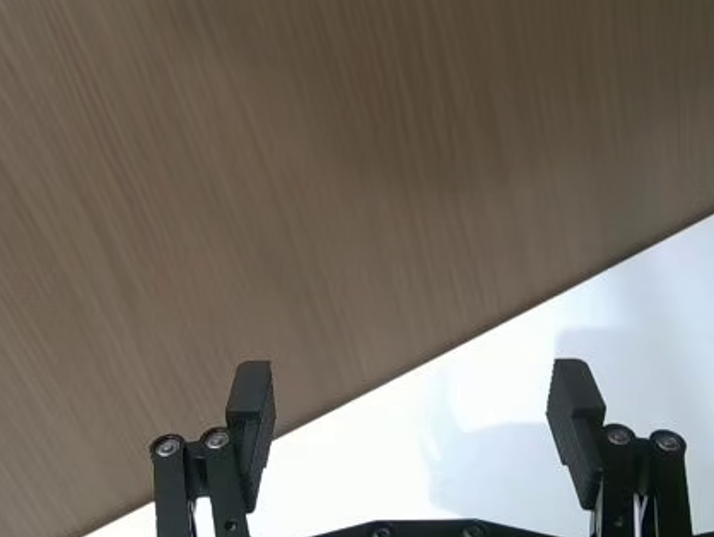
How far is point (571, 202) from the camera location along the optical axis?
45.5cm

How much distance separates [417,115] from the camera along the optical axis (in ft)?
1.282

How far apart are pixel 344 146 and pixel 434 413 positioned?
16.6 centimetres

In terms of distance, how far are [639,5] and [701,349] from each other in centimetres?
22.3

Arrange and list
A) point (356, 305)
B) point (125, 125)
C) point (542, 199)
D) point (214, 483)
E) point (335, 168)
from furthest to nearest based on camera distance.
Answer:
point (542, 199)
point (356, 305)
point (335, 168)
point (125, 125)
point (214, 483)

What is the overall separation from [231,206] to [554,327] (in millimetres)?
224

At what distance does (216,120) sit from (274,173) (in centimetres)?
4.2

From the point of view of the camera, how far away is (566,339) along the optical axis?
0.427 m

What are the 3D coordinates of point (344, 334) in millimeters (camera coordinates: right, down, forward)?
(-7, 41, 421)

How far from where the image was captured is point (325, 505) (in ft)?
1.195

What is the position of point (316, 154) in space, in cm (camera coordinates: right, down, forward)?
(-2.2, -6.4, 37.6)

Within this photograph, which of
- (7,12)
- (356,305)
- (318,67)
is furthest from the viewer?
(356,305)

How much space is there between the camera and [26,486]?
1.236 ft

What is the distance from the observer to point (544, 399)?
38.5cm

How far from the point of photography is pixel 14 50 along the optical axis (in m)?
0.306

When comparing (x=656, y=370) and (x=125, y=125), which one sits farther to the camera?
(x=656, y=370)

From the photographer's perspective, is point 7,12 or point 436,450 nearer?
point 7,12

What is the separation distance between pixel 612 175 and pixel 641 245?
2.69 inches

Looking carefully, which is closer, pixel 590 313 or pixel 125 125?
pixel 125 125

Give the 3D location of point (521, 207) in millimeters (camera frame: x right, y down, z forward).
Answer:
(110, -40, 441)

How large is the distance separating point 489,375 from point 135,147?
0.245m

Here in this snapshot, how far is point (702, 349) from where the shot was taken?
1.247ft

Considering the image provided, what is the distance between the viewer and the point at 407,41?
0.373 m
